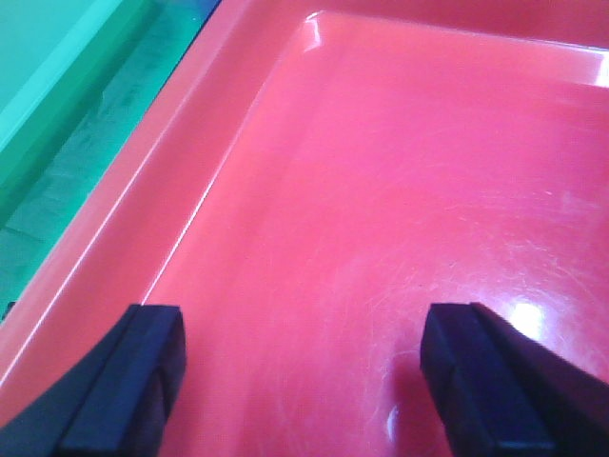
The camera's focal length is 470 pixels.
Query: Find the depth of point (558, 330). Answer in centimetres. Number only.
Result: 15.6
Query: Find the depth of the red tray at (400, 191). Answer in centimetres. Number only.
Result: 19.2
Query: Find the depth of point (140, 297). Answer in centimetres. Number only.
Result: 18.7
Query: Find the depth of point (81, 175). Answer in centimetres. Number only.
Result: 22.4
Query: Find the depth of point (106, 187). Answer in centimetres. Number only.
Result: 17.7
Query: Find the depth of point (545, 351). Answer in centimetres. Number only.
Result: 8.9
